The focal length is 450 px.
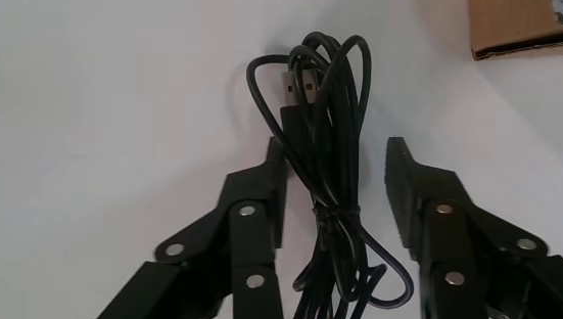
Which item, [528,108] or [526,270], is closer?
[526,270]

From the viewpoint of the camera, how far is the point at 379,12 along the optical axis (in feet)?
0.61

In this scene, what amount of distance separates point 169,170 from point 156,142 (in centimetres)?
1.1

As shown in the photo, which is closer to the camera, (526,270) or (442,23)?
(526,270)

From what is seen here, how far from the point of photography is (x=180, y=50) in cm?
16.7

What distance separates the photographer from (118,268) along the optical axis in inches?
6.57

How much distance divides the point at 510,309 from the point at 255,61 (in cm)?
11.9

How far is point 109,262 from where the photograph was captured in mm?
166

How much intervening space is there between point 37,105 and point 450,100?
0.17 meters

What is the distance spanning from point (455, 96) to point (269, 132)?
8.8cm

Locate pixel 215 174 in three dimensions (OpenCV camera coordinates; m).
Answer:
(-0.025, 0.006, 0.174)

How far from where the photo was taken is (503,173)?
20.6 centimetres

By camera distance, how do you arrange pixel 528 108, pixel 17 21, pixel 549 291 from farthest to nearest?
pixel 528 108 > pixel 17 21 > pixel 549 291

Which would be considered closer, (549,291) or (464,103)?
(549,291)

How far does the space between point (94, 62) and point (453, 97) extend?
149 mm

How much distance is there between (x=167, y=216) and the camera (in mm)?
170

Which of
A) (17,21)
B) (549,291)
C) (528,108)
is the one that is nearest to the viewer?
(549,291)

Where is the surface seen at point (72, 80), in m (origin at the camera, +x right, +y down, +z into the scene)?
(-0.073, -0.028, 0.159)

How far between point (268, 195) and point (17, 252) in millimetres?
95

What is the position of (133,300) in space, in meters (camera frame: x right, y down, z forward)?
(-0.030, 0.028, 0.092)

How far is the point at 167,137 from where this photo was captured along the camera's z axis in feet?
0.55

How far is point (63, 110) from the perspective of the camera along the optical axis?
0.16 metres

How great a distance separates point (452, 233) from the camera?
0.11 m
